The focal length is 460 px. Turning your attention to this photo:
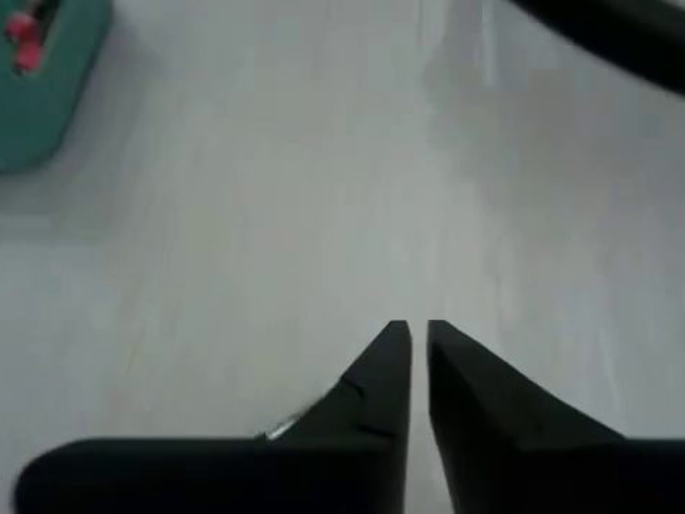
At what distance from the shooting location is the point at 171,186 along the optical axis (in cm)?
24.2

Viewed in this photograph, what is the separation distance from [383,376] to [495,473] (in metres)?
0.02

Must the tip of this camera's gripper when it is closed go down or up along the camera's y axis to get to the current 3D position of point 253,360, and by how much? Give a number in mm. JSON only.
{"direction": "down", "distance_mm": 25}

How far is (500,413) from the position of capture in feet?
0.20

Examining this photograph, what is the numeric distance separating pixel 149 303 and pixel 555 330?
0.19m

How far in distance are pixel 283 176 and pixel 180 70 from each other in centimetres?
9.7

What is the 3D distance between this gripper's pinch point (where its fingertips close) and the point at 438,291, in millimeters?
110

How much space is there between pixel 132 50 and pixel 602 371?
309 mm

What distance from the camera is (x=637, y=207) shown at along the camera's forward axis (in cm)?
23.1

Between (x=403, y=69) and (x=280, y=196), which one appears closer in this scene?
(x=280, y=196)

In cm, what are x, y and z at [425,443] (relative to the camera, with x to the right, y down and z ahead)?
(3.5, 7.7, 18.8)

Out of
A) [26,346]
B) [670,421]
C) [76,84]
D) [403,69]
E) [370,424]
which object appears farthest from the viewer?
[403,69]

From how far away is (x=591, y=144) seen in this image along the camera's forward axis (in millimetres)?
248

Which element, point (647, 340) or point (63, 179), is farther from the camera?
point (63, 179)

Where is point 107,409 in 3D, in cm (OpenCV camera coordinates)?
(-9.8, 6.4, 19.8)

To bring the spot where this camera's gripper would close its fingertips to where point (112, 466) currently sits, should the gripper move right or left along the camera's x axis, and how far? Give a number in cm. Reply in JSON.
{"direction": "left", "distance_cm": 3.5}

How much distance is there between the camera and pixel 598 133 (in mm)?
251

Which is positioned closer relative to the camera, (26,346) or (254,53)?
(26,346)

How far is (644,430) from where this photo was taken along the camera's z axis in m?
0.19

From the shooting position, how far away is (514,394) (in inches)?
2.64

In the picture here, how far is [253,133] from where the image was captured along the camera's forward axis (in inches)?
10.05

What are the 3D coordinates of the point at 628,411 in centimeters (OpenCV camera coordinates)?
(12.4, 6.7, 19.0)

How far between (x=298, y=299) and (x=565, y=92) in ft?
0.65

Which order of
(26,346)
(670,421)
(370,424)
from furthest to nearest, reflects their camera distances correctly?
1. (26,346)
2. (670,421)
3. (370,424)

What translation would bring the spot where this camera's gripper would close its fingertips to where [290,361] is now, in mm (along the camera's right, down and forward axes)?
(-39, 26, 95)

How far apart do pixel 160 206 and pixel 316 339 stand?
0.345ft

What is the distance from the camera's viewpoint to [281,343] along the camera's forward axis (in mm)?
207
